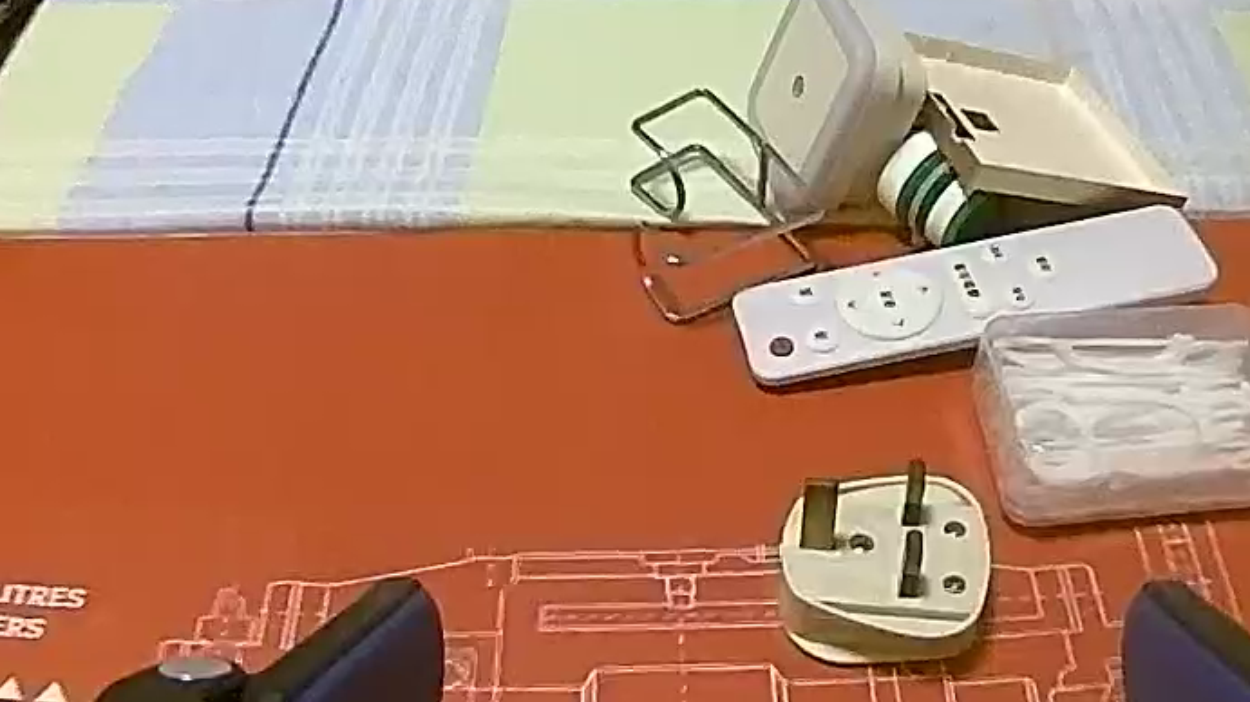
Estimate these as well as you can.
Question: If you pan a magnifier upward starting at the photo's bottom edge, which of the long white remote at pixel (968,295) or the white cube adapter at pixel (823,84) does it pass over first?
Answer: the long white remote

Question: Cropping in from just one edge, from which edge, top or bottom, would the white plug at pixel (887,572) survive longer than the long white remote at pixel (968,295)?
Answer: top

